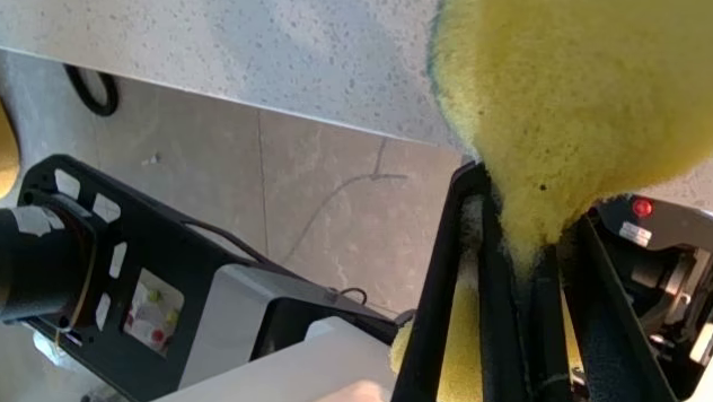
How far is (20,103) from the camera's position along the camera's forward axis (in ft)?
7.105

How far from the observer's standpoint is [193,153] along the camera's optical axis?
1.807 metres

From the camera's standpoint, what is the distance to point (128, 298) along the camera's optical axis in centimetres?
59.6

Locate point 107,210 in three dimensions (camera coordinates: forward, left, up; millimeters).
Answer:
(607, 197, -9)

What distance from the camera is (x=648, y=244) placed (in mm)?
967

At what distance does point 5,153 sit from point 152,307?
1.811m

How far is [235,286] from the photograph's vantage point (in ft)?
1.748

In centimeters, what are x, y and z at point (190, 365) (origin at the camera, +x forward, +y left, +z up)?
(55.5, 12.3, -12.3)

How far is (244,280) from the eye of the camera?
530 mm

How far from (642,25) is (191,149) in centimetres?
176.6

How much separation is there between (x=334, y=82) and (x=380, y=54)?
0.037m

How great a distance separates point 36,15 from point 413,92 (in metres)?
0.320

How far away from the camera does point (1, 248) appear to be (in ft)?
1.787

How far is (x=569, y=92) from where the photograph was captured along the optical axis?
0.332 ft

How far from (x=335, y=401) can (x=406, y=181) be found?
41.06 inches

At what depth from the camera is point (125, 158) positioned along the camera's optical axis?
196.1 cm

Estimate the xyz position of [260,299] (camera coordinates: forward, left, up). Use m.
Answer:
(0.520, 0.067, -0.070)
